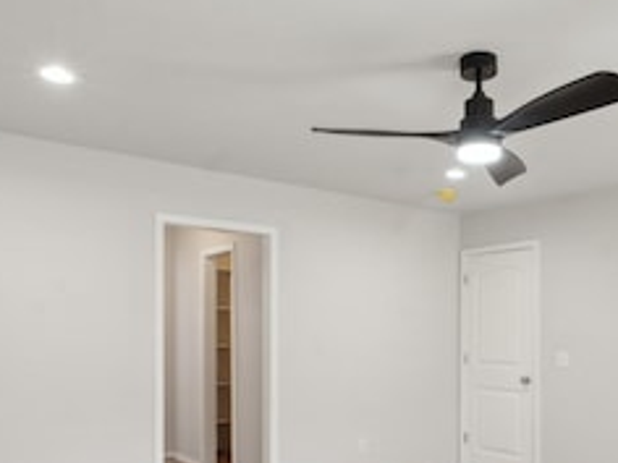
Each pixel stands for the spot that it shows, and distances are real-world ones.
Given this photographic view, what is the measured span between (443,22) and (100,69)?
148 centimetres

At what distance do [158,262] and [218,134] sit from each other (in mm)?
988

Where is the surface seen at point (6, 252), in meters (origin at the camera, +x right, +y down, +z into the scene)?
(-1.59, 0.18, 3.75)

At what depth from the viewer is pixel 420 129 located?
3391 mm

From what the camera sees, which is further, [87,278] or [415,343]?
[415,343]

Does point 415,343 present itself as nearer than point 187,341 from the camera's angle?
Yes

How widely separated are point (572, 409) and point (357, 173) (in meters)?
2.47

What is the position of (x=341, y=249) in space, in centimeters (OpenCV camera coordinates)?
(31, 19, 494)

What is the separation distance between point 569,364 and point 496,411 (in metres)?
0.87

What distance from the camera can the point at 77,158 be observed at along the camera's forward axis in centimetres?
405

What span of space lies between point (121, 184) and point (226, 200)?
67cm

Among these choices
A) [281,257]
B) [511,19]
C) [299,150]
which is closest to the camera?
[511,19]

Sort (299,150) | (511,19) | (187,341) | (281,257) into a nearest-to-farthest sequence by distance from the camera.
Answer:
(511,19) < (299,150) < (281,257) < (187,341)

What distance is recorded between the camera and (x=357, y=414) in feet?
15.7

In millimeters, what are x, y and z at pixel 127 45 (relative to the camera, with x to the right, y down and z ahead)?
(-643, -661, 2694)

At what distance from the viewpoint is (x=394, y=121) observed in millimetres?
3281

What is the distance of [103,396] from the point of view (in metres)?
3.87

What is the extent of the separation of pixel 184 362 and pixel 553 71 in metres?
4.88

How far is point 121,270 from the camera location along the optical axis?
4051mm

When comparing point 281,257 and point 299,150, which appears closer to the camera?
point 299,150

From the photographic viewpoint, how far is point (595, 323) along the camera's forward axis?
14.3 feet

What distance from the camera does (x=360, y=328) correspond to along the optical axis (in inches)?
194

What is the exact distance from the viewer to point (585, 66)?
2.48m
